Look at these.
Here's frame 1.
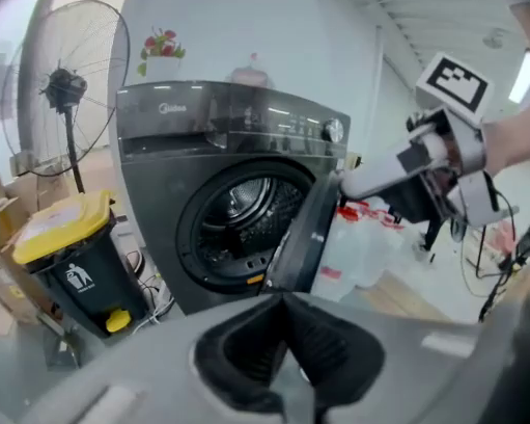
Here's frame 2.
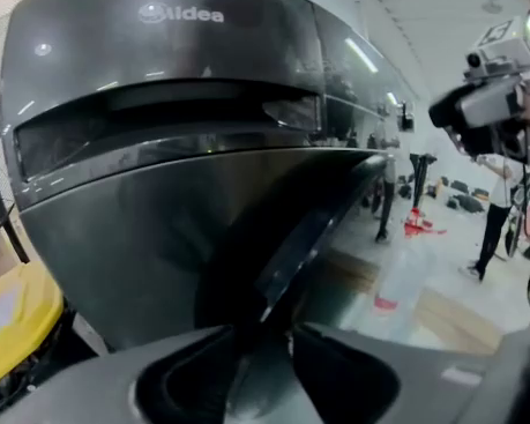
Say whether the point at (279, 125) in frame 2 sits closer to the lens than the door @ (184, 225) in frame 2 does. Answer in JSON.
{"estimate": false}
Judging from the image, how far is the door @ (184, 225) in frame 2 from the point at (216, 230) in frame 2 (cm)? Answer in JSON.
{"estimate_cm": 2.1}
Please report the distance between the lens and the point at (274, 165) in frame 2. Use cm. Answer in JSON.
{"estimate_cm": 12.0}
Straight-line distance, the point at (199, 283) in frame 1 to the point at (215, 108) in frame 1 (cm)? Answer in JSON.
{"estimate_cm": 44.9}
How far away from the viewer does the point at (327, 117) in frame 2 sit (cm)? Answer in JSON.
{"estimate_cm": 13.3}
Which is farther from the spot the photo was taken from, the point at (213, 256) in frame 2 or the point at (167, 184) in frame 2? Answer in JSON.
{"estimate": "point at (213, 256) in frame 2"}
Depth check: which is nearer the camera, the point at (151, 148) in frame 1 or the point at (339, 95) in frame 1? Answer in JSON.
{"estimate": "point at (151, 148) in frame 1"}
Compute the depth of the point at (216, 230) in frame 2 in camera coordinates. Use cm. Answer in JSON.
{"estimate_cm": 11.0}
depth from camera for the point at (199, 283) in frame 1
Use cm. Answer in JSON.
{"estimate_cm": 42.4}
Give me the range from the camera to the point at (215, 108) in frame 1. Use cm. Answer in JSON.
{"estimate_cm": 24.9}
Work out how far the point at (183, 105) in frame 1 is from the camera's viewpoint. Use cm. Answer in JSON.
{"estimate_cm": 22.6}
